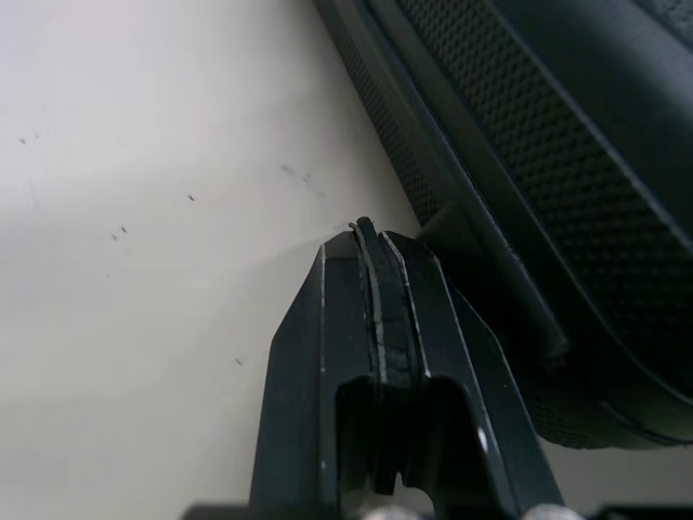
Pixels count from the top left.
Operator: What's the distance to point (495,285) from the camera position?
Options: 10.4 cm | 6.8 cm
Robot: 6.8 cm
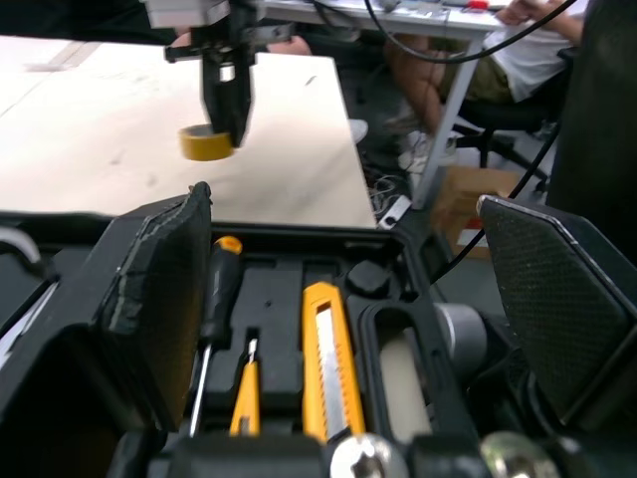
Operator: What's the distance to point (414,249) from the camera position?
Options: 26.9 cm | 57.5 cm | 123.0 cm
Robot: 26.9 cm
